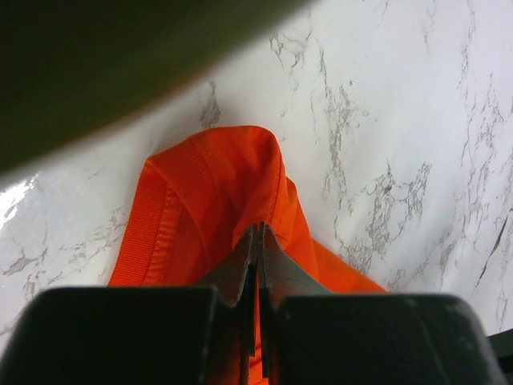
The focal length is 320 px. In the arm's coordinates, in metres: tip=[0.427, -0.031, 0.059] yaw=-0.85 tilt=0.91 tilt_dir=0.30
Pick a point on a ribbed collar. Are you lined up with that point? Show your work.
Ribbed collar: at (148, 233)
Where the gripper would land if it went straight down: (233, 224)
Gap right in the picture ≈ -0.044 m
Gap up in the picture ≈ -0.003 m
Picture right, in the arm's axes = (cos(yaw), sin(yaw)) = (cos(-0.85), sin(-0.85)) = (0.660, -0.751)
Picture up, in the arm's axes = (-sin(yaw), cos(yaw)) = (0.751, 0.660)
Move = gap right * picture right + gap up * picture up = -0.044 * (0.660, -0.751) + (-0.003) * (0.751, 0.660) = (-0.031, 0.031) m
New position = tip + move = (0.427, -0.031) + (-0.031, 0.031) = (0.396, 0.000) m
Length of the move = sqrt((-0.031)^2 + 0.031^2) = 0.044 m
Lined up (within 0.02 m)? 0.044 >= 0.02, so no
